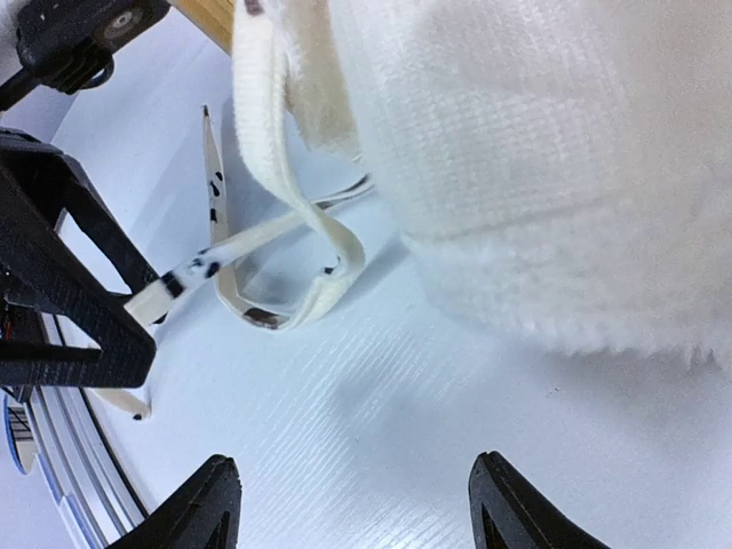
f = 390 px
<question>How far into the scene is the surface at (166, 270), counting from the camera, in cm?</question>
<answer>Around 19.6 cm.</answer>
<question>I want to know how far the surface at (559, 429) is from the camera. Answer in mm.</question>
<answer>Around 109 mm.</answer>
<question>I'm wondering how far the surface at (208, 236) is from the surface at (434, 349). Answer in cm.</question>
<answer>Around 12.3 cm.</answer>
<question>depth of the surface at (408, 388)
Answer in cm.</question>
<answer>Around 13.2 cm.</answer>
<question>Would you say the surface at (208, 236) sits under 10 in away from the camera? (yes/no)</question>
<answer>Yes.</answer>
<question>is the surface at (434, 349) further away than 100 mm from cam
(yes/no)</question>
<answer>Yes.</answer>
